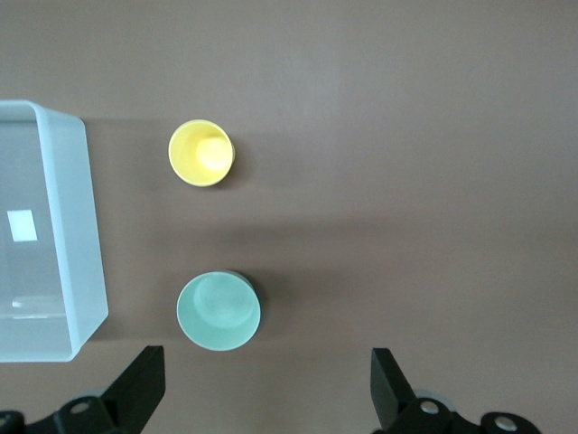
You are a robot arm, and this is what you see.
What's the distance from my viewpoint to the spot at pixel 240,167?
50.4 cm.
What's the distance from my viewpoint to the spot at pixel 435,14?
45.7 cm.
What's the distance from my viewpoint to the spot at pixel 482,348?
55.7 cm.
